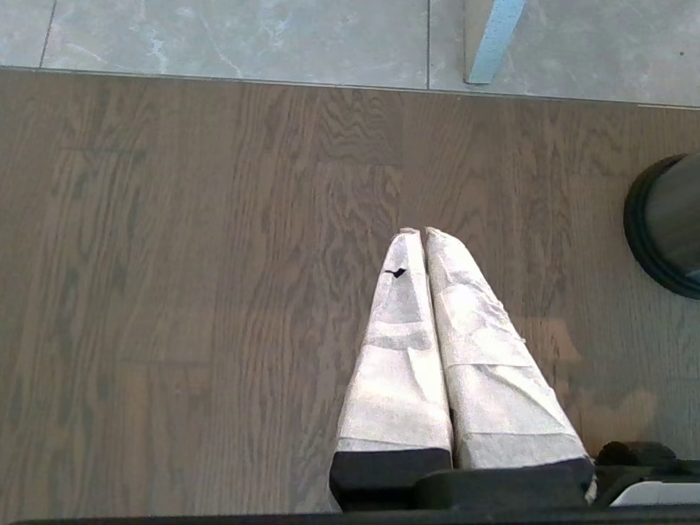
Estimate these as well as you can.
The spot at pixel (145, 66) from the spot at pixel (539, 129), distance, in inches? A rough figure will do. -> ~25 inches
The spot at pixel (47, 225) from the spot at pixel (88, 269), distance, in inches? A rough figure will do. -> ~4 inches
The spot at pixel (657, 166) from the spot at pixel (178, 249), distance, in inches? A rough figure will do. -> ~29 inches
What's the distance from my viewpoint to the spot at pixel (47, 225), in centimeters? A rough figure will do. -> The depth is 72 centimeters.
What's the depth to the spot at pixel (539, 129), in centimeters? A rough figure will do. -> I'd estimate 75 centimeters.
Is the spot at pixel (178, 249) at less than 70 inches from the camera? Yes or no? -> Yes.
